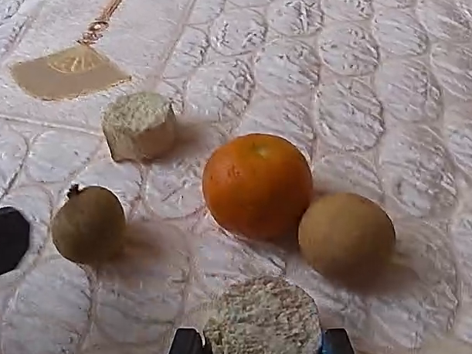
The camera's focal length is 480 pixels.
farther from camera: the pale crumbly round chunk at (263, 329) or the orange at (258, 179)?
The orange, by depth.
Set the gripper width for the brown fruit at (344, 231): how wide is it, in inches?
1.1 inches or so.
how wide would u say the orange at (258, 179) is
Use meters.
roughly 0.033 meters
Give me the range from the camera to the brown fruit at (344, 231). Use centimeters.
Maybe 13.1 centimeters.
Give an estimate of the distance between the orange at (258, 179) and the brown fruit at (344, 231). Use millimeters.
~29 millimeters
